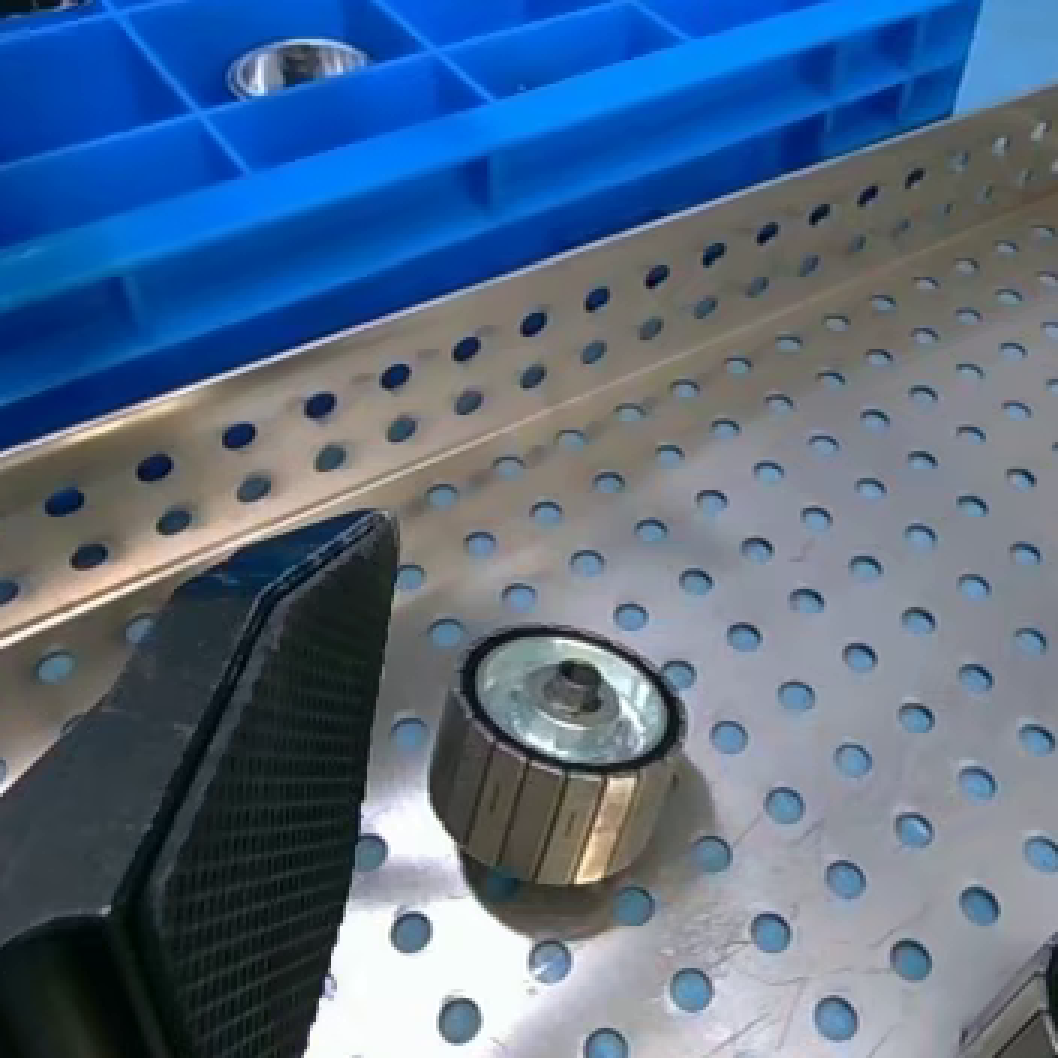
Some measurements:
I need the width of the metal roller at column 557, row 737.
~3.3 cm

